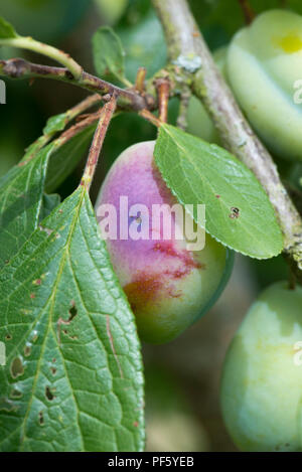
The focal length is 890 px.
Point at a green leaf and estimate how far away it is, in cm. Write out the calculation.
Position in the image: (219, 192)
Edge pixels: (159, 131), (279, 253)
Apparent span = sqrt((279 - 159)^2 + (253 - 131)^2) = 171 px
Actual span: about 4.2 cm
Distance = focal length * actual span / apparent span = 890 * 4.2 / 171 = 21.9 cm
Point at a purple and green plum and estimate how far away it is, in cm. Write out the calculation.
Position in the image: (162, 258)
Edge pixels: (124, 151), (184, 328)
Apparent span = sqrt((184 - 124)^2 + (328 - 151)^2) = 187 px
Actual span: about 4.6 cm
Distance = focal length * actual span / apparent span = 890 * 4.6 / 187 = 21.9 cm
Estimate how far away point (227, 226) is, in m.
0.211
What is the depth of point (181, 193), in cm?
21.1
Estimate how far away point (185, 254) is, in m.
0.214
